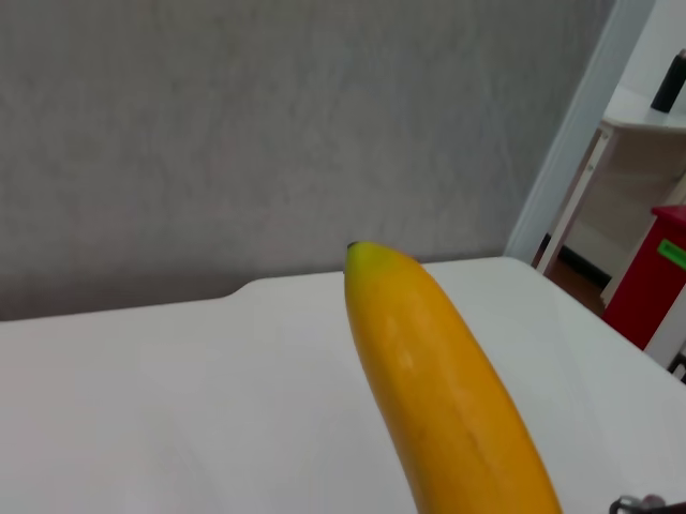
nearer the camera? the red box at pixel (x=655, y=273) or the surface at (x=364, y=483)
Use a full sentence. Answer: Of the red box at pixel (x=655, y=273) and the surface at (x=364, y=483), the one in front from the camera's view is the surface at (x=364, y=483).
how about the pale shelf at pixel (x=635, y=111), is it farther than 29 inches from the camera Answer: yes
Nearer to camera: the surface at (x=626, y=235), or the surface at (x=151, y=260)? Use a full sentence. Answer: Between the surface at (x=151, y=260) and the surface at (x=626, y=235), the nearer to the camera turns out to be the surface at (x=151, y=260).
What's the distance from my viewpoint to the surface at (x=179, y=121)? Use a full sentence. Answer: The surface at (x=179, y=121) is at a depth of 20.8 inches.
Give me the depth of the surface at (x=673, y=165). Use a full sentence. Answer: Relative to the camera, the surface at (x=673, y=165) sits at a depth of 70.1 inches.
Camera distance of the surface at (x=343, y=152)? Use a full sentence. Answer: The depth of the surface at (x=343, y=152) is 24.2 inches.
Depth reading at the surface at (x=205, y=247)? Use a full sentence. Answer: The photo places the surface at (x=205, y=247) at a depth of 24.0 inches.
